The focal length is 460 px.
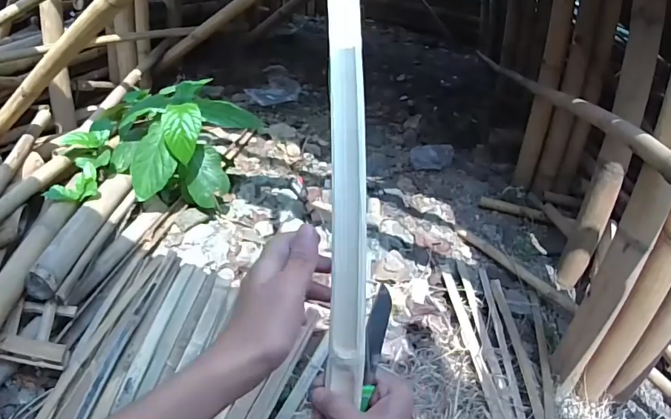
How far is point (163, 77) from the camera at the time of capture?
6.158ft

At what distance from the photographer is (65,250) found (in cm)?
86.8

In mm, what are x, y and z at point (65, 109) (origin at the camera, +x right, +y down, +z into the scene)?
(-1018, -410, 1507)

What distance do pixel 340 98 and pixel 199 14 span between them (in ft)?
7.296

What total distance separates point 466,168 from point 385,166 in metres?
0.348

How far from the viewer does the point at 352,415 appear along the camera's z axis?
0.338m

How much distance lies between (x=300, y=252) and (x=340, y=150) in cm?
11.0

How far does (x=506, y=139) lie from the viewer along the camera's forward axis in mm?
1867

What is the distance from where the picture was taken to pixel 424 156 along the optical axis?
168.1 cm

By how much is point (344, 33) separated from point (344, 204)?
160 millimetres

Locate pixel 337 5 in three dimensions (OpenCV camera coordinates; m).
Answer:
(0.007, -0.196, 0.407)

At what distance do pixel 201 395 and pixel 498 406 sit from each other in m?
0.740

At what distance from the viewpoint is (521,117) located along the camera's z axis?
186.6cm

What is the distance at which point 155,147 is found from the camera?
3.666 feet

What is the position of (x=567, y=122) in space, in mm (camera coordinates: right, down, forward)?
(860, -333, 1510)

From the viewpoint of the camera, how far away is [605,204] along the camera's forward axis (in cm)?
114.4

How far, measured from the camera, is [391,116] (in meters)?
2.137
